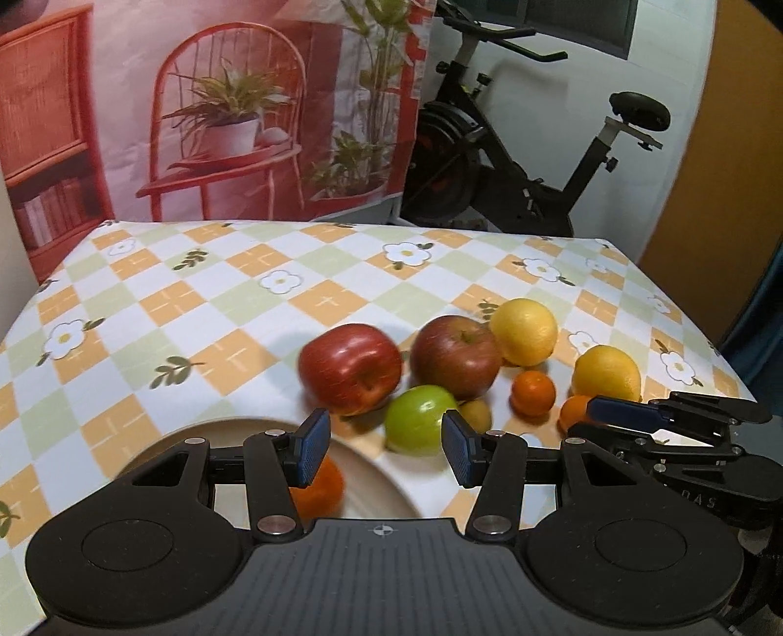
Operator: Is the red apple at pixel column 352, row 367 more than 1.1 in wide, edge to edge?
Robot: yes
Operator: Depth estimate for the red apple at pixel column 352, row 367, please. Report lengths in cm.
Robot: The camera is 22.2 cm from the red apple at pixel column 352, row 367.
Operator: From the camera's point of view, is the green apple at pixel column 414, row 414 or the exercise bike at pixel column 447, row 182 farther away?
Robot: Probably the exercise bike.
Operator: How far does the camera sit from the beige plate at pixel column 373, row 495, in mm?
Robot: Close to 196 mm.
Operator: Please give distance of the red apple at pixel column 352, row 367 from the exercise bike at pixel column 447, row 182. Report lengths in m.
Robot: They're about 1.268 m apart.
